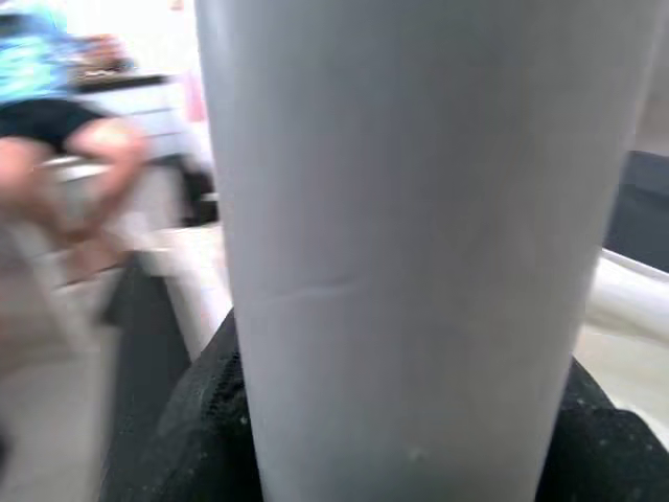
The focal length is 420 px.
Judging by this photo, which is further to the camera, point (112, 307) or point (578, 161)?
point (112, 307)

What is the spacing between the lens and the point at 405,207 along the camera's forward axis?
0.048 meters

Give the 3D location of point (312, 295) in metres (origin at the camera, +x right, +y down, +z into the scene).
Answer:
(-0.003, 0.006, 0.054)

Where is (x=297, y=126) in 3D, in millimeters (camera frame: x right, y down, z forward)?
(-4, -13, 48)

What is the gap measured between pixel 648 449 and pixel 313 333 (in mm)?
51

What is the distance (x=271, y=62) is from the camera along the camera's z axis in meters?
0.047

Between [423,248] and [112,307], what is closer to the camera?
[423,248]

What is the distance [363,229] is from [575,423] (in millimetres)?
46

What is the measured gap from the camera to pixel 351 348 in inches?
2.16

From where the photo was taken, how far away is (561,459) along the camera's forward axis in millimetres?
63

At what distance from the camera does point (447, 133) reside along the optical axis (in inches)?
1.77

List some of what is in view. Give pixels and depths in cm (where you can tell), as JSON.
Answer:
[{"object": "seated person", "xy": [52, 85]}, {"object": "tube", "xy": [408, 241], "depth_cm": 4.9}]

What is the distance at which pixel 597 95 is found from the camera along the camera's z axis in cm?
4.6

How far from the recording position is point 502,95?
4.4 centimetres

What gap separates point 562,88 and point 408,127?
0.66 inches

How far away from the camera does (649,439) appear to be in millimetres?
62

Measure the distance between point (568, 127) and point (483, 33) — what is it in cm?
1.4
